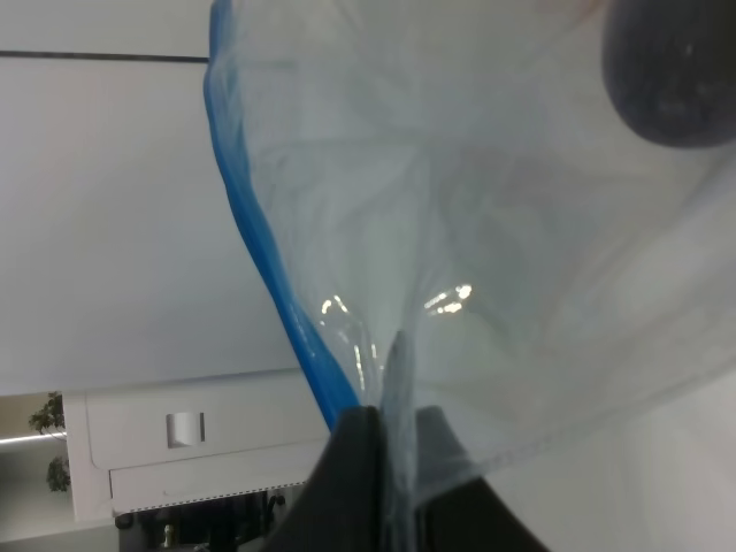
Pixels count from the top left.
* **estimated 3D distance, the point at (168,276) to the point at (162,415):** 0.734 metres.
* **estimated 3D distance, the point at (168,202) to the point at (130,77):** 0.149 metres.
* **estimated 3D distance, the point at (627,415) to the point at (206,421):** 1.336 metres.
